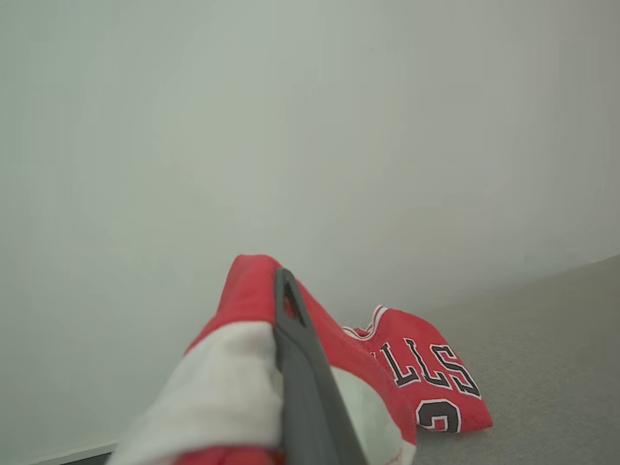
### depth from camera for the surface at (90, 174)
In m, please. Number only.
0.583

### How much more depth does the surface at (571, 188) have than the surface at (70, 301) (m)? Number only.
0.300

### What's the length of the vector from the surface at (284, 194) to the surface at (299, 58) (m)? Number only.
0.273

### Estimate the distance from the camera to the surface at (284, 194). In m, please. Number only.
0.699

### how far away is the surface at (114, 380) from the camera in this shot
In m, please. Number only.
0.652

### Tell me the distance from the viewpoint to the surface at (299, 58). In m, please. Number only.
0.661

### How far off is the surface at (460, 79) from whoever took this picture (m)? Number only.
0.757

